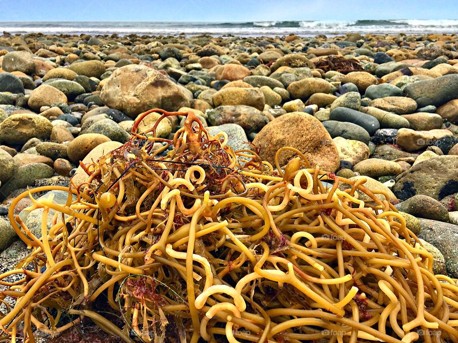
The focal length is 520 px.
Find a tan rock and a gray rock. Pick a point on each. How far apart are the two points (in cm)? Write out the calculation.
Tan rock: pixel (142, 91), depth ≈ 188.0 cm
Gray rock: pixel (355, 118), depth ≈ 184.9 cm
Difference in the image plane ≈ 77.5 cm
Depth difference = 188.0 - 184.9 = 3.1 cm
Total distance = sqrt(difference in the image plane^2 + depth difference^2) = sqrt(77.5^2 + 3.1^2) = 77.6 cm
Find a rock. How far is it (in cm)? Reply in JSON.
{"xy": [298, 140], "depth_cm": 154.2}
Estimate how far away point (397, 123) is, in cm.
185.9
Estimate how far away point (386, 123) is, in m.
1.88
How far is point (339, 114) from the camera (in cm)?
187.7
